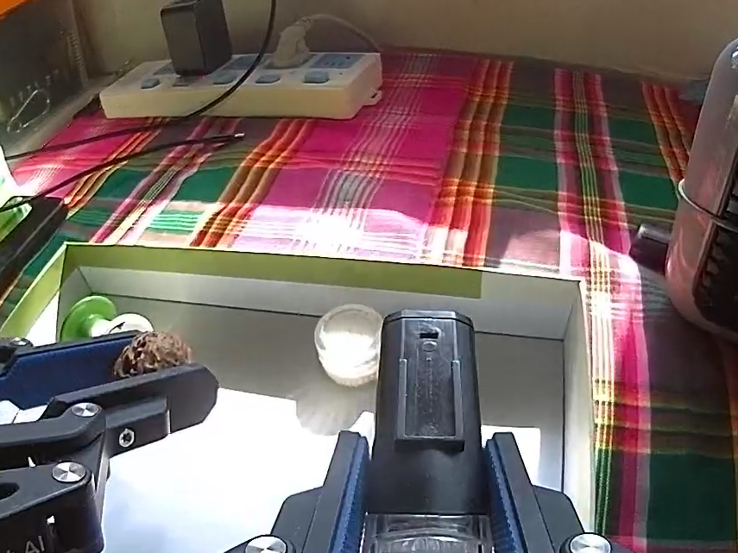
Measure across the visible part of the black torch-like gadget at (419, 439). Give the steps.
Actual span ~ 2.3 cm
Edge pixels: (374, 438), (481, 442)
Span in pixels = sqrt((481 - 374)**2 + (442 - 438)**2) = 107 px
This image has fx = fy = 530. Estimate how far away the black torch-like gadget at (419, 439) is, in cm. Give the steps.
Distance = focal length * actual span / span in pixels = 530 * 2.3 / 107 = 11.4 cm
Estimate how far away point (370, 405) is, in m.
0.20
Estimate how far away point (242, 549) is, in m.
0.08
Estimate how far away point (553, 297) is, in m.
0.19
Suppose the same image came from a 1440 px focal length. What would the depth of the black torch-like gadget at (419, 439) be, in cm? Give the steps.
Distance = focal length * actual span / span in pixels = 1440 * 2.3 / 107 = 31.0 cm
